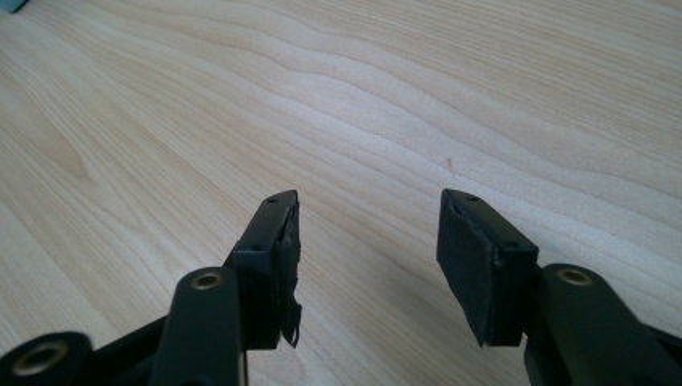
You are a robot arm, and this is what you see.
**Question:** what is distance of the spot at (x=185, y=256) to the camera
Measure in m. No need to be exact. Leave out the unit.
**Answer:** 0.15

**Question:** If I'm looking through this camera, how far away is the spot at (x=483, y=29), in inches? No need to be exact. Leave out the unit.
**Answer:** 7

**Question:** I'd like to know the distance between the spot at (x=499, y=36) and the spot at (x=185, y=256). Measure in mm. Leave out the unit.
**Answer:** 176

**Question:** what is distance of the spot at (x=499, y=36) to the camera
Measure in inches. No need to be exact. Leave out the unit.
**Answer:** 6

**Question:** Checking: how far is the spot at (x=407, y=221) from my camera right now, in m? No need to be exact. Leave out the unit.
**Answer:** 0.14

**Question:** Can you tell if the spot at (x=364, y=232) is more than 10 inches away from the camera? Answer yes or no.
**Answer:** No

